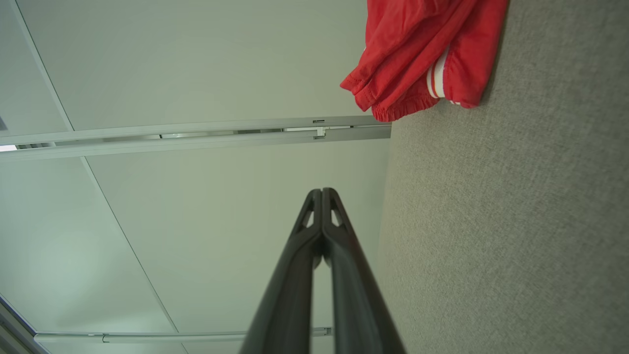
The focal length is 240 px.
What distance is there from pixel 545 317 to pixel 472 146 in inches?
4.83

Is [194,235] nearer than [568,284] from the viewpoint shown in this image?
No

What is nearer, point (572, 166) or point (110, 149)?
point (572, 166)

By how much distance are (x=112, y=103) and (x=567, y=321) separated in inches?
36.31

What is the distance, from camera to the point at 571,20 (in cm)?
11.5

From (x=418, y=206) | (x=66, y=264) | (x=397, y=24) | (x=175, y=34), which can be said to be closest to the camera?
(x=397, y=24)

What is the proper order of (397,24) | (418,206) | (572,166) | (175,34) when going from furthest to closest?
1. (175,34)
2. (418,206)
3. (397,24)
4. (572,166)

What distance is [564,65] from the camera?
120mm

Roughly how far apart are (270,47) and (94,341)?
141.8cm

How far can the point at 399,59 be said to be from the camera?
19.7 centimetres

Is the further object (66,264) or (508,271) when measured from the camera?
(66,264)

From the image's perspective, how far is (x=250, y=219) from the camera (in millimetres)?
804

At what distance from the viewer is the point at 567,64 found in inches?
4.69

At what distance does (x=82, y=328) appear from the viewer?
0.974 meters

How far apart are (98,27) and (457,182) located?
86.2cm

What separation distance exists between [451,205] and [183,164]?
72.5cm

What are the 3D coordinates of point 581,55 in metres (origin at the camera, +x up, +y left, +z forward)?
(0.060, -0.133, 0.112)

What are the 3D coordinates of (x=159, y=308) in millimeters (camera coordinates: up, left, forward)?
(-529, 612, 935)

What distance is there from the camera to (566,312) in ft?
0.405

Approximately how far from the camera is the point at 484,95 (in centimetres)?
17.8

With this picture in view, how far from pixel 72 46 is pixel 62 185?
0.422m

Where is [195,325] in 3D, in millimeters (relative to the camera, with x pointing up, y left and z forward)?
(-630, 497, 990)

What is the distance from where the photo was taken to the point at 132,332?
983 mm
